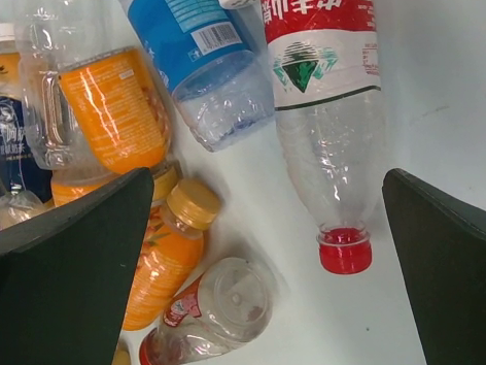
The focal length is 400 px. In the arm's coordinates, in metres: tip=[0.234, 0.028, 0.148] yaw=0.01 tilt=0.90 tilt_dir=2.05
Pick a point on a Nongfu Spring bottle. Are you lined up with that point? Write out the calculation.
Nongfu Spring bottle: pixel (321, 53)
Going straight down, the gripper lands at: (338, 144)
Gap right in the image ≈ -0.006 m
Gap up in the image ≈ 0.047 m
Image right, in the arm's axes = (cos(yaw), sin(yaw)) = (cos(0.01), sin(0.01)) = (1.000, 0.010)
Image up, in the arm's axes = (-sin(yaw), cos(yaw)) = (-0.010, 1.000)
Move = gap right · image right + gap up · image up = -0.006 · (1.000, 0.010) + 0.047 · (-0.010, 1.000) = (-0.006, 0.047) m
Goal = tip + move = (0.234, 0.028) + (-0.006, 0.047) = (0.228, 0.075) m
Distance to move = √((-0.006)² + 0.047²) = 0.047 m
Lined up (within 0.02 m)? 0.047 ≥ 0.02, so no
